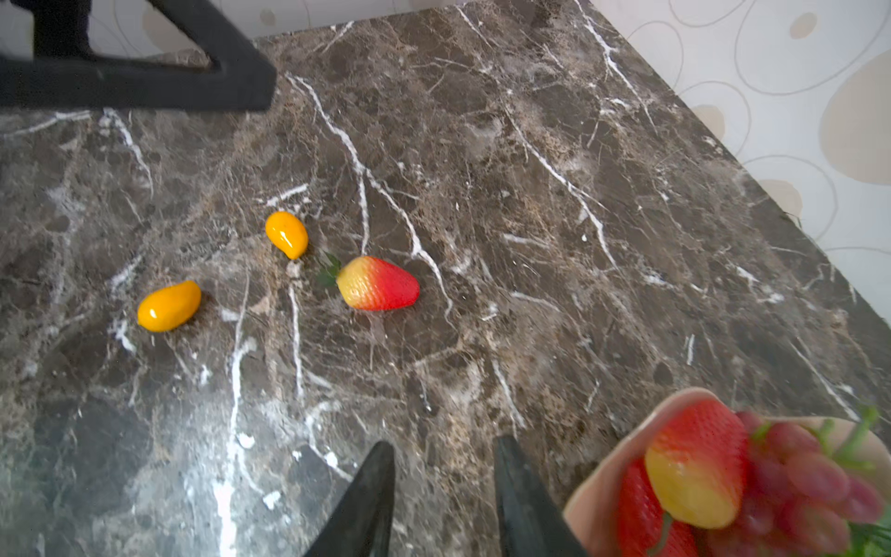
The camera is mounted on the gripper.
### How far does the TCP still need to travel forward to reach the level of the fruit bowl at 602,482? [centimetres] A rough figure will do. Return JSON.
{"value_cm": 4}

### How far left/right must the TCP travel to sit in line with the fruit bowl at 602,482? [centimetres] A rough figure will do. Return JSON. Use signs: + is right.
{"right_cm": 9}

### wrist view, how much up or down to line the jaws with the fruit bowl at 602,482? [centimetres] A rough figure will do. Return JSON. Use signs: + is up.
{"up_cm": -8}

